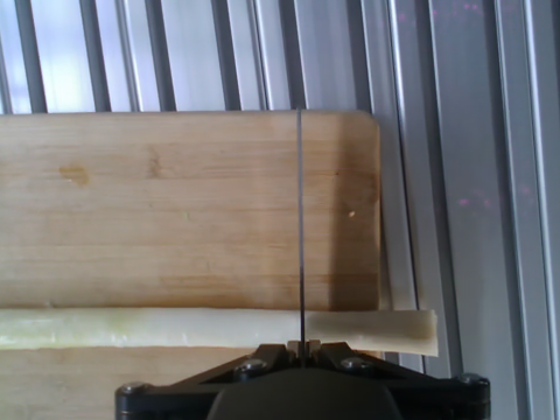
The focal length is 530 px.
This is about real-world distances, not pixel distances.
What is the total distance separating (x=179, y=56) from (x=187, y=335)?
16.6 centimetres

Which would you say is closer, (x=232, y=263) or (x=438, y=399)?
(x=438, y=399)

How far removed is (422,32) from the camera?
30.7 cm

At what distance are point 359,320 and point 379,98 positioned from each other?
0.132 meters

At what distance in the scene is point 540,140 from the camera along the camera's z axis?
1.006ft

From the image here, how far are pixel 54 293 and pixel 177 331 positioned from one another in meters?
0.081

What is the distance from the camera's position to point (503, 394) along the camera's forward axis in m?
0.324

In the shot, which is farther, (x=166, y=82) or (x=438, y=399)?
(x=166, y=82)

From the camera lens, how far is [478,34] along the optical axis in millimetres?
304

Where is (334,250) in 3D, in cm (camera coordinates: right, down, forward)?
(3.2, 2.4, 31.1)

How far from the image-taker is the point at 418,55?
0.309 meters

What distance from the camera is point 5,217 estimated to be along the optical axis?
327 millimetres

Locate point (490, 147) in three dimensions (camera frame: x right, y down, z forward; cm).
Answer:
(12.7, -3.8, 31.0)

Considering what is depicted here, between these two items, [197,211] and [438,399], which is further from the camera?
[197,211]

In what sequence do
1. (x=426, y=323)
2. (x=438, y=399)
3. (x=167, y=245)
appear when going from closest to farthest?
1. (x=438, y=399)
2. (x=426, y=323)
3. (x=167, y=245)

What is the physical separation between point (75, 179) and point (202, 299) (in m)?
0.103

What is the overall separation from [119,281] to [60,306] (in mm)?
40

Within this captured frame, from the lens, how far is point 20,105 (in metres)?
0.335

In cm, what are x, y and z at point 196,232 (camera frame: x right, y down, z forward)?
(-4.9, 1.4, 31.8)

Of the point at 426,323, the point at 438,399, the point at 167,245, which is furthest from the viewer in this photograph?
the point at 167,245

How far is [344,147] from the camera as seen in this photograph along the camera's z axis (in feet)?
1.000

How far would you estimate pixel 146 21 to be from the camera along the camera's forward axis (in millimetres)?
322

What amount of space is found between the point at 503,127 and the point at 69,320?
0.921 feet
